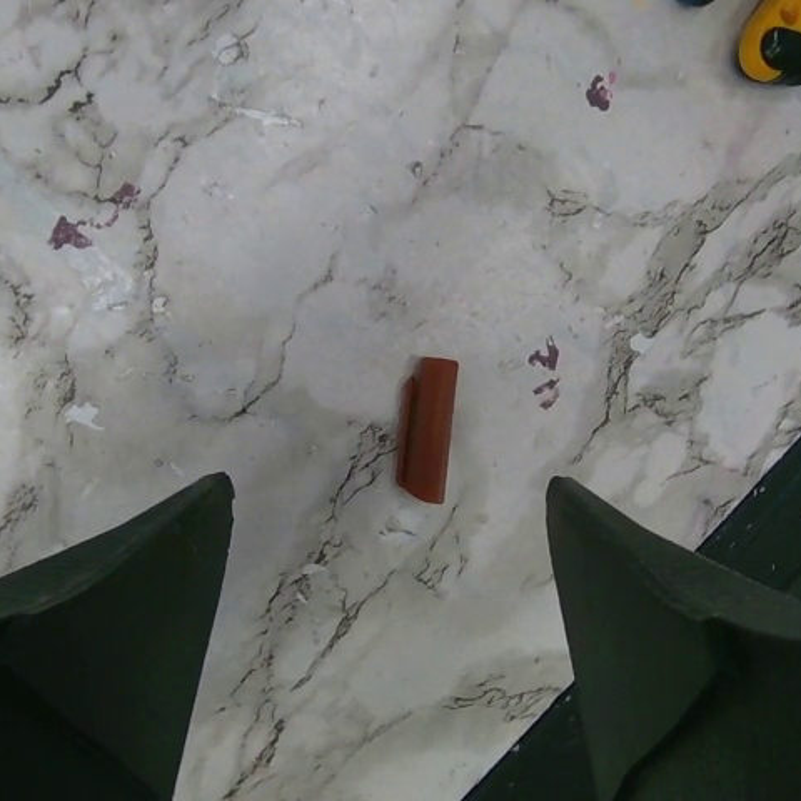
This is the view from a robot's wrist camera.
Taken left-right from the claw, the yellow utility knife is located 11.8 cm to the right.
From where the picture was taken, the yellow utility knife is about 18.9 cm away.
